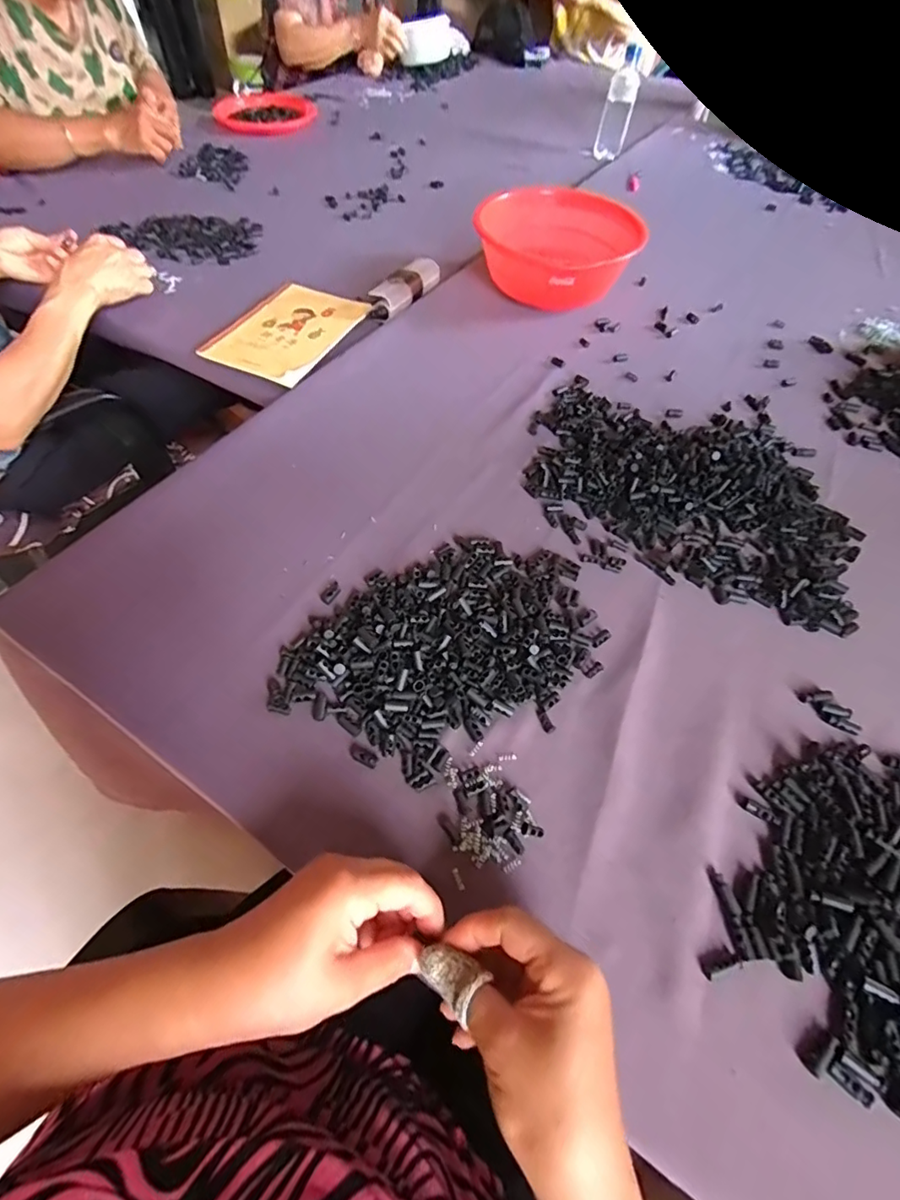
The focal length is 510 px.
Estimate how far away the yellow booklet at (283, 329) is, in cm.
69.8
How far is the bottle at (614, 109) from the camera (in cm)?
112.3
